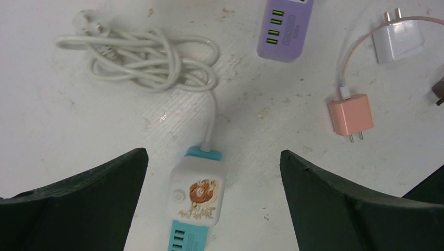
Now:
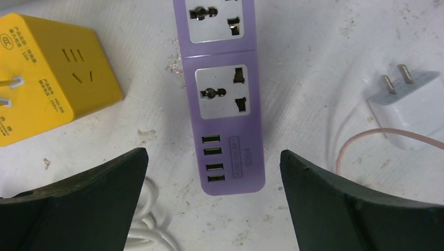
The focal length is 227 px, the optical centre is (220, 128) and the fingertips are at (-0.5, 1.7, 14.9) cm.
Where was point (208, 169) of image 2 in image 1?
[268, 34]
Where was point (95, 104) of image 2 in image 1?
out of view
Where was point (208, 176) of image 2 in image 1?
[267, 38]
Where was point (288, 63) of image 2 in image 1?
out of view
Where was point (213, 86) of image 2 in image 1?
out of view
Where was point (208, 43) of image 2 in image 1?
out of view
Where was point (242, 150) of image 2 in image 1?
[294, 26]
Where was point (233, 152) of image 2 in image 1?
[288, 26]
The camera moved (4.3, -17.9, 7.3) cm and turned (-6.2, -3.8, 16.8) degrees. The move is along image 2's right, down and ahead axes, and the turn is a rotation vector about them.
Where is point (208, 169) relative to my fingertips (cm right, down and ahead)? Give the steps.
Same point in image 1: (268, 34)
Lens distortion: small
With the camera's turn undone = (268, 34) rotated by (6.2, 3.8, -16.8) degrees = (252, -10)
Disparity in y = -10 − 169 = -179 px
Pixels from centre = -10 − 128 = -138 px
Depth = (focal length × move down − pixels from centre × move ahead) / disparity = (227 × (-17.9) − (-138) × 7.3) / (-179) = (-4063.3 − (-1007.4)) / (-179) = -3055.9 / (-179) = 17.1 cm
Right of the camera = (x − centre x) × depth / focal length = (208 − 220) × 17.1 / 227 = -0.9 cm
Down from the camera = (y − centre y) × depth / focal length = (169 − 128) × 17.1 / 227 = 3.1 cm
Offset = (right, down, depth) − fingertips = (-0.9, 3.1, 17.1) − (-0.5, 1.7, 14.9) = (-0.4, 1.4, 2.2) cm
Between the fingers? no
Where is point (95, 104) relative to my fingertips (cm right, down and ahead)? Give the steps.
Same point in image 1: out of view, so can't triangulate
Depth ≈ 14.4 cm
Right of the camera = (x − centre x) × depth / focal length = (95 − 220) × 14.4 / 227 = -7.9 cm
Down from the camera = (y − centre y) × depth / focal length = (104 − 128) × 14.4 / 227 = -1.5 cm
Offset = (right, down, depth) − fingertips = (-7.9, -1.5, 14.4) − (-0.5, 1.7, 14.9) = (-7.4, -3.2, -0.5) cm
Between the fingers? no
